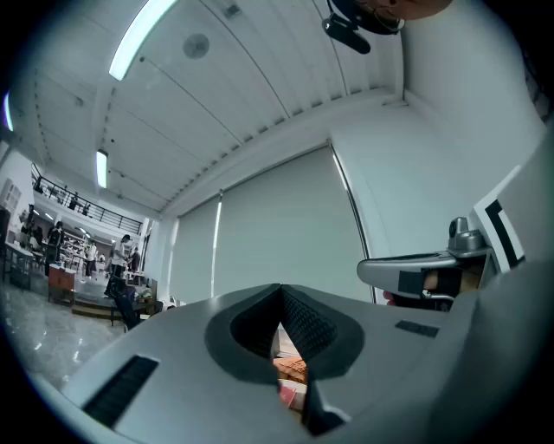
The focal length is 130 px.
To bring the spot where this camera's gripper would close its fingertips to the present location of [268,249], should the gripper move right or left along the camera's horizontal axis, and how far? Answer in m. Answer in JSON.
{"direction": "left", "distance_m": 0.098}

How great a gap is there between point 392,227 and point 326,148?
109.9 cm

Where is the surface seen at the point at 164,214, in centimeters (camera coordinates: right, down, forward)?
(-306.1, -13.9, 289.9)

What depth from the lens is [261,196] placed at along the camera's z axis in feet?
5.150

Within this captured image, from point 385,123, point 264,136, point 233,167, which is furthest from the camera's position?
point 233,167

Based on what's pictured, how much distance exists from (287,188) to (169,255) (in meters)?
3.013

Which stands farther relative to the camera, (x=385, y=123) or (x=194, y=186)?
(x=194, y=186)

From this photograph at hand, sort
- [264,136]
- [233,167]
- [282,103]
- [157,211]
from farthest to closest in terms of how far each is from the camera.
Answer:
1. [157,211]
2. [233,167]
3. [264,136]
4. [282,103]

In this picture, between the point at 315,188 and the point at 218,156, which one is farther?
the point at 218,156

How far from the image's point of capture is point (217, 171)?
5.904 feet

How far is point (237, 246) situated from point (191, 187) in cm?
159.3

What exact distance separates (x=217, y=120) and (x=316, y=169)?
4.236ft

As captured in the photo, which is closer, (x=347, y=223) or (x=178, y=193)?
(x=347, y=223)

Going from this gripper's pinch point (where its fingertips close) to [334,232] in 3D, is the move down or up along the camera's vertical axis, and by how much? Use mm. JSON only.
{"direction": "down", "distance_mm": 54}

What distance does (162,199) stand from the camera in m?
2.570

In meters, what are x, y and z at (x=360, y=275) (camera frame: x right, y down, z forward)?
(0.098, 0.066, 0.134)

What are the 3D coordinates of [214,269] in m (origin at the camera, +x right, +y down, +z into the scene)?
(-0.847, 0.660, 1.582)

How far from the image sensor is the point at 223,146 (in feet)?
5.278

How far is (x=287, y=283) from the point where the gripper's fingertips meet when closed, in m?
1.081

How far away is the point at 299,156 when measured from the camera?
150.0cm

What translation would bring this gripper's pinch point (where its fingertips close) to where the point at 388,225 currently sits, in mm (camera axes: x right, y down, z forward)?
(709, -19, 593)

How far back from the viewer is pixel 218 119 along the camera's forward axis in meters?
1.236

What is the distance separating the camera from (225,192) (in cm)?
202.4

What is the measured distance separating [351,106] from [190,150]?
214.8 cm

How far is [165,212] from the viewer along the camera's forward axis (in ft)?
9.158

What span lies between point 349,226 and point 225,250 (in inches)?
56.16

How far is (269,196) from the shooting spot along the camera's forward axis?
59.16 inches
